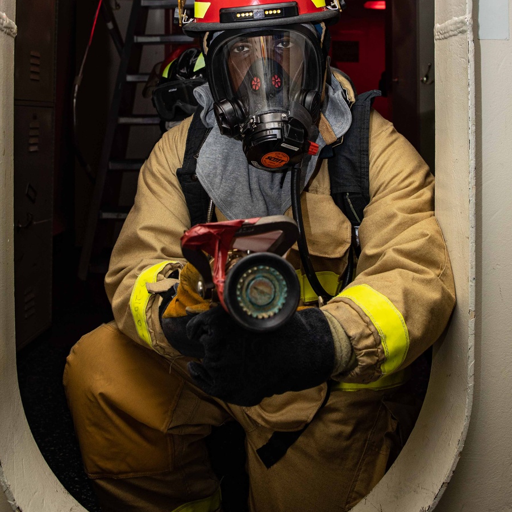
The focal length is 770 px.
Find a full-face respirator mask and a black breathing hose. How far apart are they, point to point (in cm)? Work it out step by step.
Full-face respirator mask: pixel (269, 91), depth ≈ 127.0 cm
Black breathing hose: pixel (301, 235), depth ≈ 126.1 cm
Difference across the image ≈ 24.4 cm
Depth difference = 127.0 − 126.1 = 0.9 cm
Straight-line distance = √(difference across the image² + depth difference²) = √(24.4² + 0.9²) = 24.4 cm
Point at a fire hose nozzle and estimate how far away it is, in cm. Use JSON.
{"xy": [246, 267], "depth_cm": 91.3}
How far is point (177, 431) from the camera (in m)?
1.322
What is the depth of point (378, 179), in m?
1.297
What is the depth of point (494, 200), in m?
1.090
